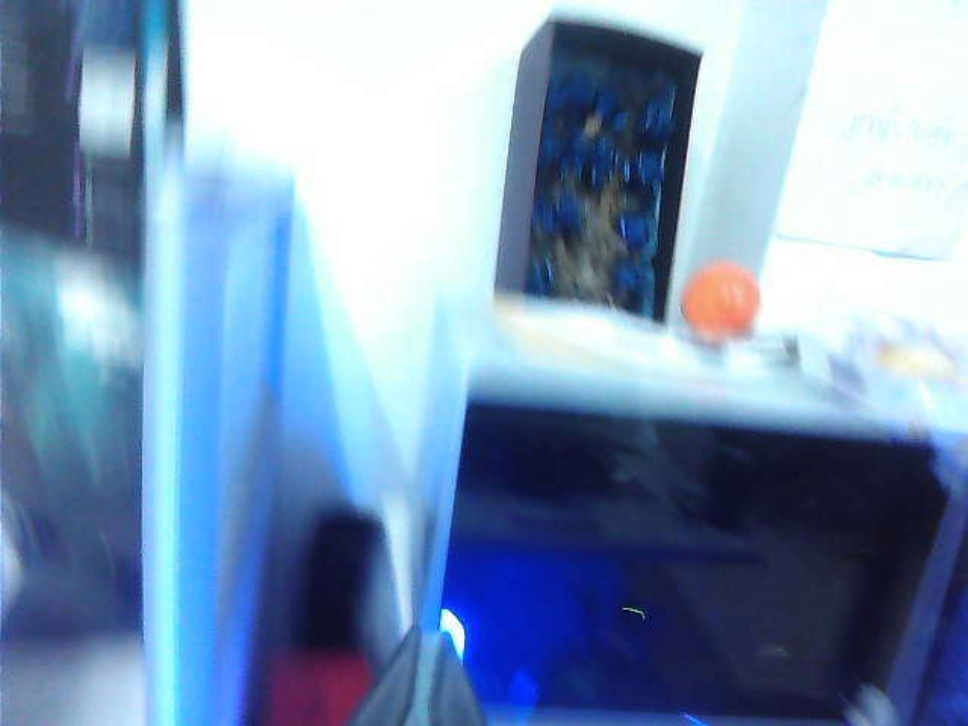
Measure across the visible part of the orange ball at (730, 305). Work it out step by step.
Physical size ≈ 7.1 cm
Edges: (687, 288), (756, 315)
Size in pixels = sqrt((756 - 687)^2 + (315 - 288)^2) = 74 px
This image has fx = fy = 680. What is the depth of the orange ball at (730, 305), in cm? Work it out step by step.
Depth = focal length * physical size / size in pixels = 680 * 7.1 / 74 = 65.2 cm
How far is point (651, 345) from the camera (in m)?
0.576
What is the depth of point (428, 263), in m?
0.969
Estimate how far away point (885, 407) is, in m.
0.471
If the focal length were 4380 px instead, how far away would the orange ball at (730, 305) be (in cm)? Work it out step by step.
Depth = focal length * physical size / size in pixels = 4380 * 7.1 / 74 = 420.2 cm
